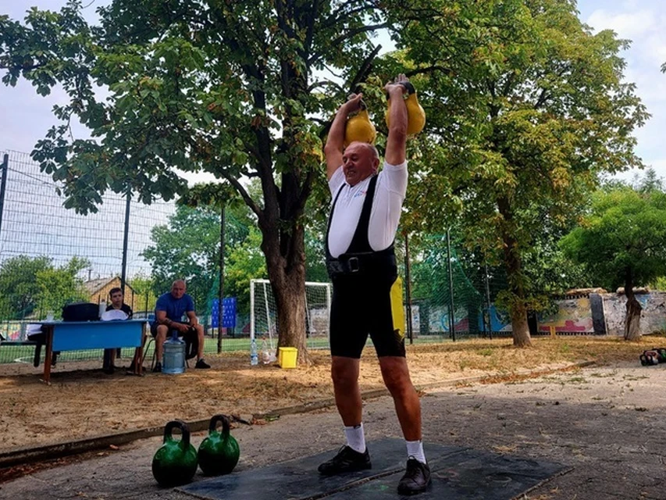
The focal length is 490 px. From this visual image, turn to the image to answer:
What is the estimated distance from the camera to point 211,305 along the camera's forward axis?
21.4m

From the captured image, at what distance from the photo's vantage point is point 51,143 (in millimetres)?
7872

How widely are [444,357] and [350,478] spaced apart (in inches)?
361

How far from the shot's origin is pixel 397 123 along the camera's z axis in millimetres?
2793

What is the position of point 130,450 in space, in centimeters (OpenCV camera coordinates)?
(-167, 166, 407)

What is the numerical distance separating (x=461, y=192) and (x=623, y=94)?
6.30 metres

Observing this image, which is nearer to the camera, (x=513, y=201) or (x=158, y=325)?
(x=158, y=325)

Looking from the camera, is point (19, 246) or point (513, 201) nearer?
point (19, 246)

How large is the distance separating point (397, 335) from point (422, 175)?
25.9ft

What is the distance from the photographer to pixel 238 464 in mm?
3423

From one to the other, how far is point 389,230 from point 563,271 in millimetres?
26086

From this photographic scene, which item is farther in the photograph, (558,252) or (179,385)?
(558,252)

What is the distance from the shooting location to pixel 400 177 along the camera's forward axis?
9.28 ft

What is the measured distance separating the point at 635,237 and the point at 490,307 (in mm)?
9317

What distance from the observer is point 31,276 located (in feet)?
33.7

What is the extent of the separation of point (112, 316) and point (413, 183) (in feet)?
20.9

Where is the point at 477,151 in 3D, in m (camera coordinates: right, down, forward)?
(2.91, -1.99, 9.95)

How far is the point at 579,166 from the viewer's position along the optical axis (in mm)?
14451

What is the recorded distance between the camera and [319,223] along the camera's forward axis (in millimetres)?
10874

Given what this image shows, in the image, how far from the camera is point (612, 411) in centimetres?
507

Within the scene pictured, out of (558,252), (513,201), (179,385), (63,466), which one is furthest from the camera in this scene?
(558,252)

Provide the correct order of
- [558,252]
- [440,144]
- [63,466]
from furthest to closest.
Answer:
[558,252] > [440,144] > [63,466]

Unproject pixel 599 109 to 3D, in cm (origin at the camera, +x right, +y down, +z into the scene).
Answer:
(818, -430, 1517)
